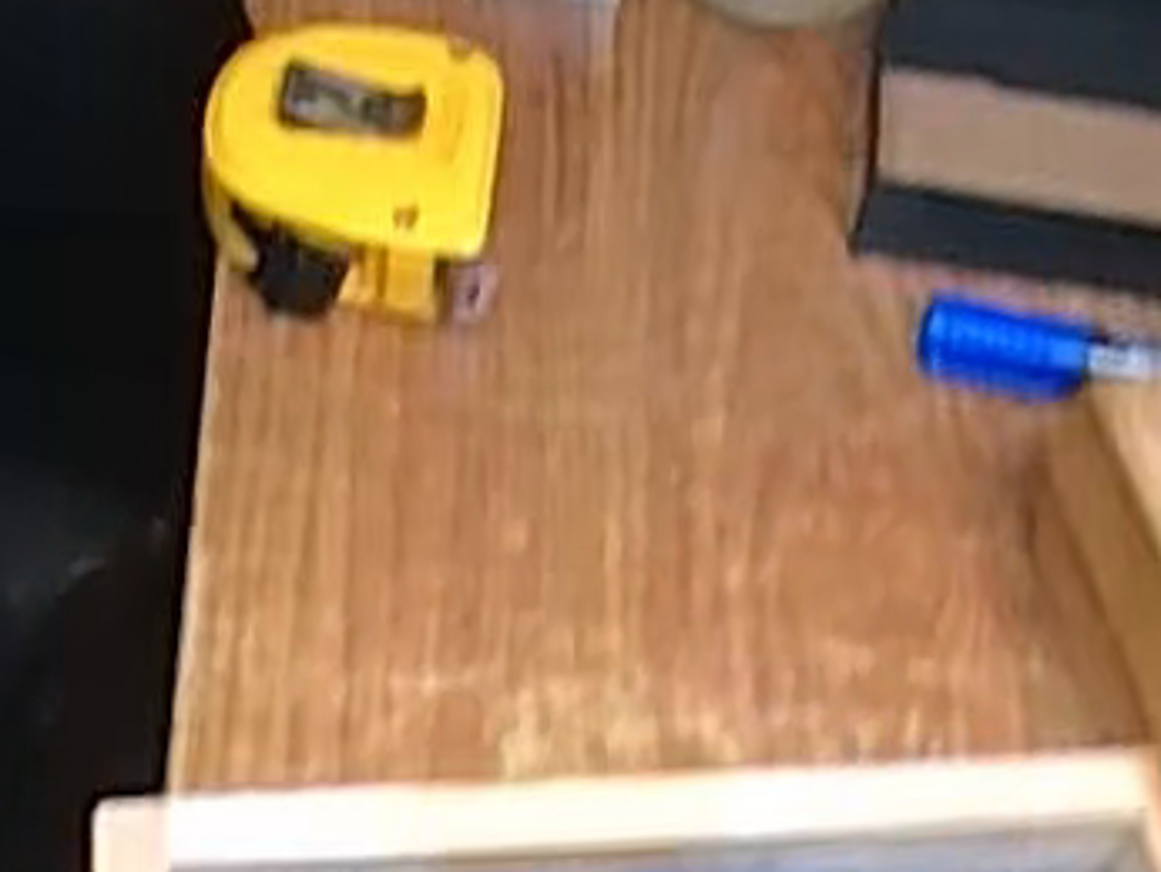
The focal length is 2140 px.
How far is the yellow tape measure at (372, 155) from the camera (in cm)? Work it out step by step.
Endpoints: (200, 168), (502, 168)
True size ≈ 6.9 cm
Size in pixels = 502 − 200 = 302 px
Distance from the camera = focal length × true size / size in pixels = 2140 × 6.9 / 302 = 48.9 cm
